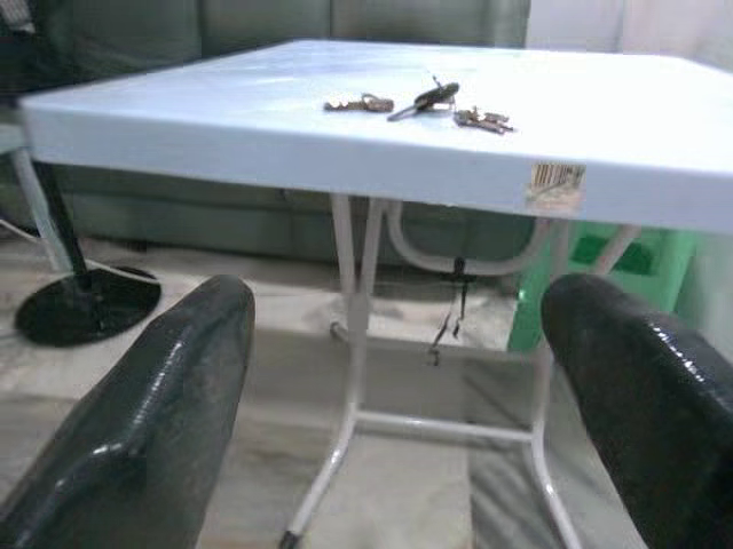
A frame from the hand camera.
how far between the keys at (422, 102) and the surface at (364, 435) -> Best guess: 80.6 cm.
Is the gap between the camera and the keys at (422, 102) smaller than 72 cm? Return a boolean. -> true
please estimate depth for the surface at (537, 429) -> About 83.3 cm.
